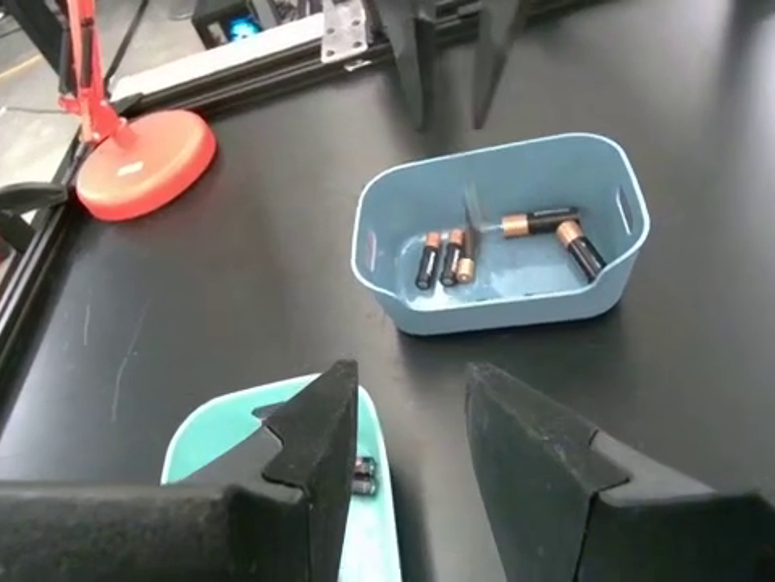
what correction lines the end effector up with the teal tray near (220, 422)? horizontal and vertical
Answer in a sentence.
You'd go 0.085 metres left and 0.096 metres down.
Robot, how far forward along the gripper's pointing direction is the blue tray near (564, 170) from your fingertips? Answer in a sentence.
That'd be 0.218 metres.
What left/right and up/down correction puts the blue tray near (564, 170) dead ahead of the jaws? Tell me briefly.
0.106 metres right and 0.020 metres up, then it's aligned.
Along the approach axis only, how far from the fingertips to the teal tray near (220, 422)? Tell me briefly.
About 0.132 metres along the axis.
